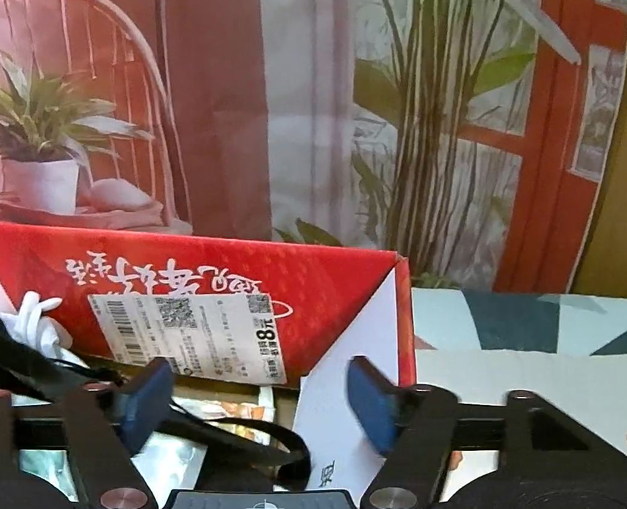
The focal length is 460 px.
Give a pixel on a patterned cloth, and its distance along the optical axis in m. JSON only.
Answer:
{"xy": [557, 380], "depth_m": 0.335}

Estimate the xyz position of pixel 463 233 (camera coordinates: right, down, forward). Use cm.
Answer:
(18.0, -2.5, 52.8)

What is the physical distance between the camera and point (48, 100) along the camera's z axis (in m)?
0.50

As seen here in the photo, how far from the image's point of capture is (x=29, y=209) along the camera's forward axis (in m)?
0.60

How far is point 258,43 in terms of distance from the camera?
0.44 m

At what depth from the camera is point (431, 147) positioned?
1.582 ft

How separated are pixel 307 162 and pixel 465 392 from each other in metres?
0.31

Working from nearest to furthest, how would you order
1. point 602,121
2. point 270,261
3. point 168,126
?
point 270,261
point 602,121
point 168,126

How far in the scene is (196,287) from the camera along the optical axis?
0.27 m

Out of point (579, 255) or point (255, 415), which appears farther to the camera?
point (579, 255)

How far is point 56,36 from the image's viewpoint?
0.45 metres

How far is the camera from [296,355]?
29.3cm

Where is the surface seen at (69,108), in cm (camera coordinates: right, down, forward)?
(-30.7, -18.9, 50.3)

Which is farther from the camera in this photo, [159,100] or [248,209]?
[248,209]

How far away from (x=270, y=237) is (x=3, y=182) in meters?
0.43

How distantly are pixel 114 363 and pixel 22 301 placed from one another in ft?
0.29

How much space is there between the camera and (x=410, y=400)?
9.9cm

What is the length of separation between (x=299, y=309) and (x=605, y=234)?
0.44 m

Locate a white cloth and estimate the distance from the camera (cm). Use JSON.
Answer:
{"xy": [36, 320], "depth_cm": 27.6}

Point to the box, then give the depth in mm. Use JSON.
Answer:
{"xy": [220, 271], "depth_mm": 266}
